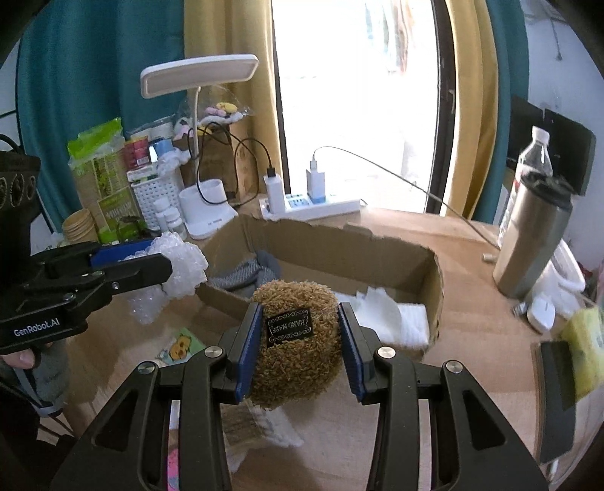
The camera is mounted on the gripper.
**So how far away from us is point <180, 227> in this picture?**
38.8cm

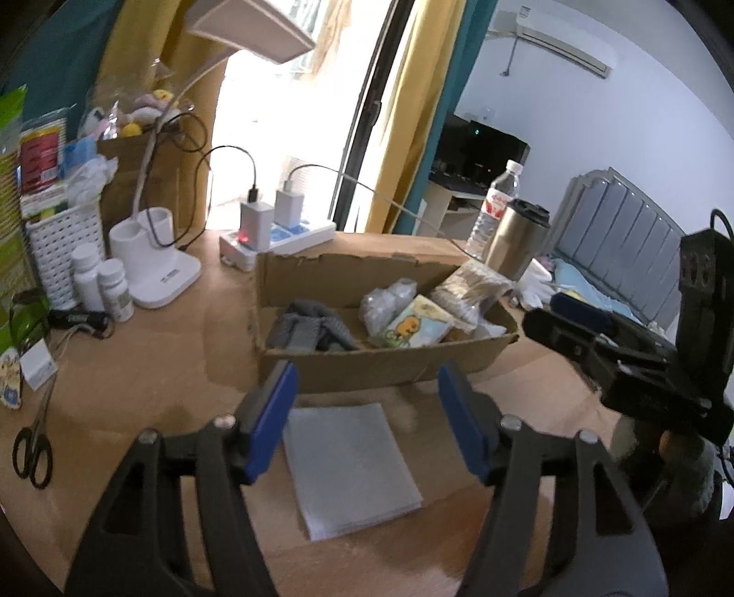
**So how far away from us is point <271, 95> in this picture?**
126.6cm

